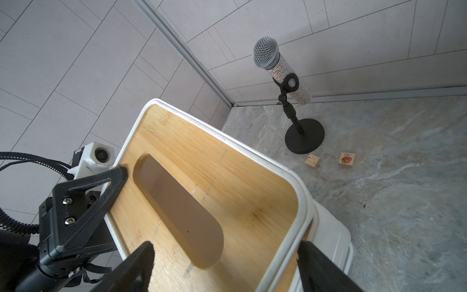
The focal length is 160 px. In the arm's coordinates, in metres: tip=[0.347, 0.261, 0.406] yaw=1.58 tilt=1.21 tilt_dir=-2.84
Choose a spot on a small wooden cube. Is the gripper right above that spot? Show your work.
Small wooden cube: pixel (347, 157)
Going straight down, the gripper lands at: (242, 252)
Offset right in the picture: about 0.100 m
Offset up in the picture: about 0.229 m
Picture right, in the arm's axes = (cos(yaw), sin(yaw)) = (cos(1.58), sin(1.58)) = (-0.009, 1.000)
Picture up, in the arm's axes = (-sin(yaw), cos(yaw)) = (-1.000, -0.009)
Move = offset right * picture right + offset up * picture up = 0.100 * (-0.009, 1.000) + 0.229 * (-1.000, -0.009) = (-0.230, 0.098) m
Goal = tip + move = (0.347, 0.261) + (-0.230, 0.098) = (0.117, 0.359) m
Length of the move = sqrt((-0.230)^2 + 0.098^2) = 0.250 m
Lined up (within 0.02 m)? 0.250 >= 0.02, so no
